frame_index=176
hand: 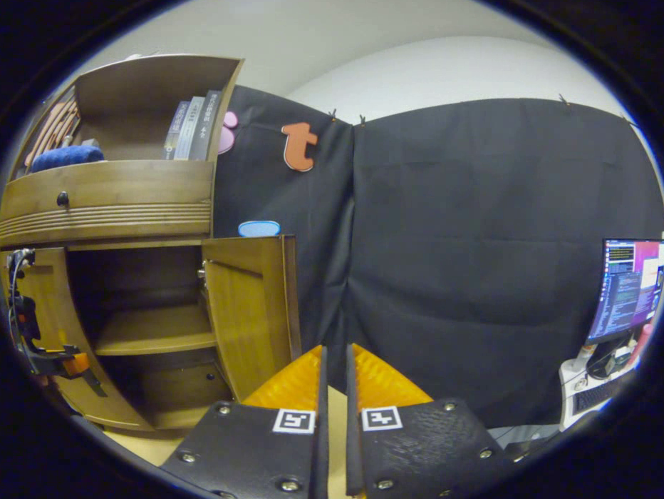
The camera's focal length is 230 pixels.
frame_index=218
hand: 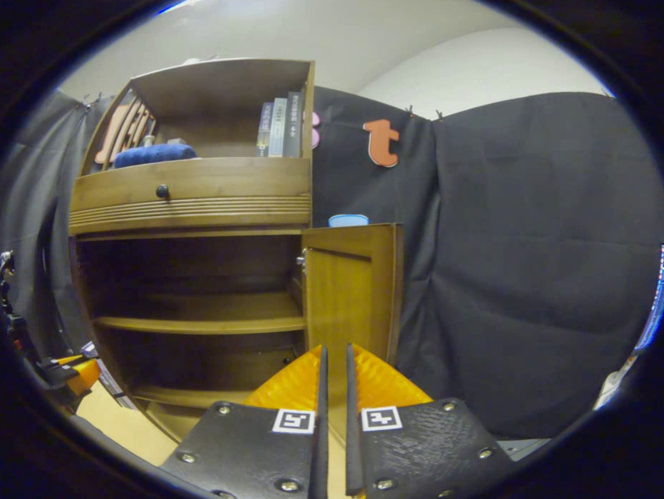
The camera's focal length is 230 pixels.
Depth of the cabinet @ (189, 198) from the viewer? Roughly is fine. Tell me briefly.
Estimated at 349 millimeters.
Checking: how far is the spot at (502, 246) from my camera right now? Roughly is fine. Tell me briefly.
Estimated at 705 millimeters.
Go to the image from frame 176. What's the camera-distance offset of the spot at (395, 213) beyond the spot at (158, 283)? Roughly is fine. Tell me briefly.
418 millimeters behind.
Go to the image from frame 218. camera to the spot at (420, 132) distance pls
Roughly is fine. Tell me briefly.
Maybe 1074 millimeters.
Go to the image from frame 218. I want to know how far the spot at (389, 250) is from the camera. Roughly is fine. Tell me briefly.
Approximately 190 millimeters.
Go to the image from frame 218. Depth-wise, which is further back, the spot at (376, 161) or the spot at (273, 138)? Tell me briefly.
The spot at (376, 161), I'd say.
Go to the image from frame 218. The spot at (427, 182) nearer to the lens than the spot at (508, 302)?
no
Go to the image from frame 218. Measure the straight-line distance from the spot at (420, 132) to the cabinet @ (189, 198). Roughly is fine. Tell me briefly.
Around 1237 millimeters.
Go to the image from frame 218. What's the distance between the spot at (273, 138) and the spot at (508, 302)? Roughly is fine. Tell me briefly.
About 987 millimeters apart.
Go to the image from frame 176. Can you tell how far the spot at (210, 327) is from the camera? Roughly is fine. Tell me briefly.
The camera is 436 millimeters from the spot at (210, 327).
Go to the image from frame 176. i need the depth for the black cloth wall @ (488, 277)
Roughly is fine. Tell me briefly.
Roughly 643 millimeters.
